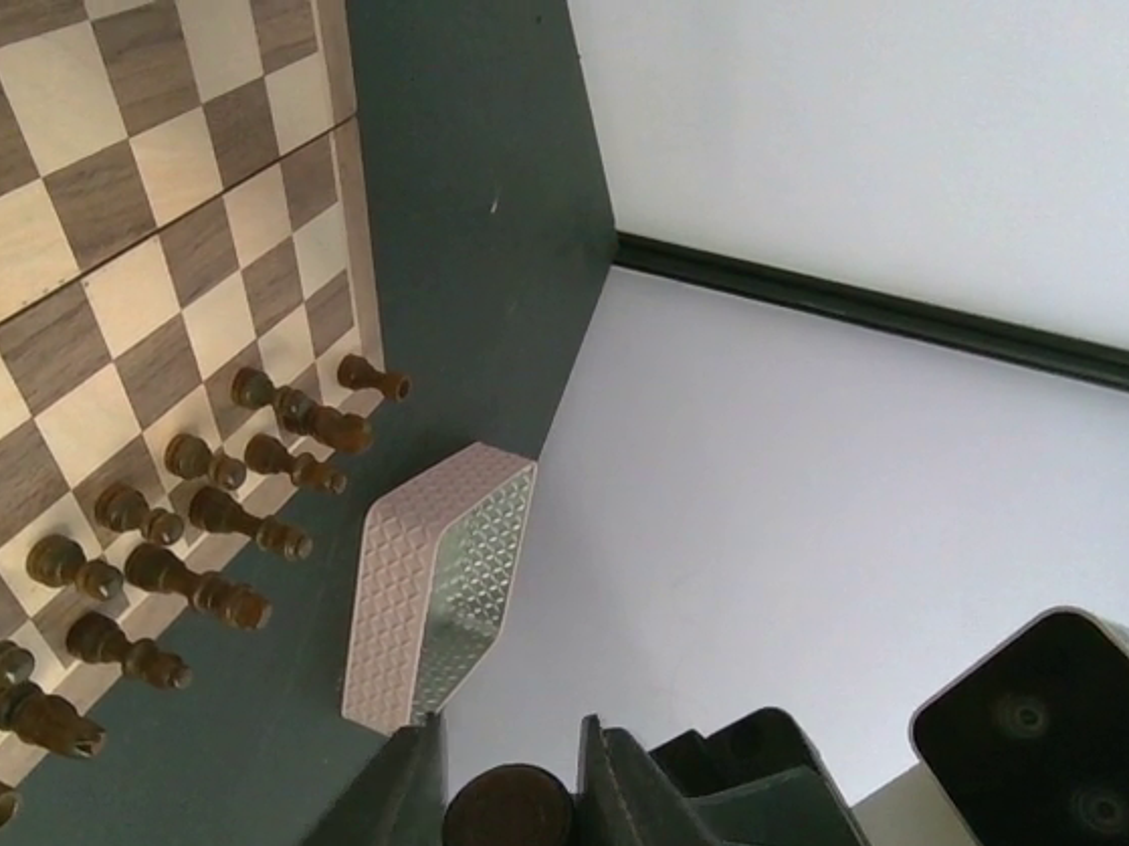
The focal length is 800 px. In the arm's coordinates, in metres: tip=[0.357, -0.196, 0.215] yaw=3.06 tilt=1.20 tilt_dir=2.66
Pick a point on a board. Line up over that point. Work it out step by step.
Board: at (112, 192)
Going straight down, the gripper lands at: (513, 763)
Gap right in the picture ≈ 0.113 m (measured parallel to the ground, though from here the point appears left of the landing spot)
Gap up in the picture ≈ -0.013 m (measured parallel to the ground, though from here the point appears above the landing spot)
Picture right, in the arm's axes = (cos(yaw), sin(yaw)) = (cos(3.06), sin(3.06)) = (-0.997, 0.082)
Picture up, in the arm's axes = (-sin(yaw), cos(yaw)) = (-0.082, -0.997)
Move = gap right × picture right + gap up × picture up = 0.113 × (-0.997, 0.082) + (-0.013) × (-0.082, -0.997) = (-0.112, 0.022) m
New position = tip + move = (0.357, -0.196) + (-0.112, 0.022) = (0.245, -0.174) m
Distance to move = √((-0.112)² + 0.022²) = 0.114 m
Lined up before the move (within 0.02 m)? 0.114 ≥ 0.02, so no
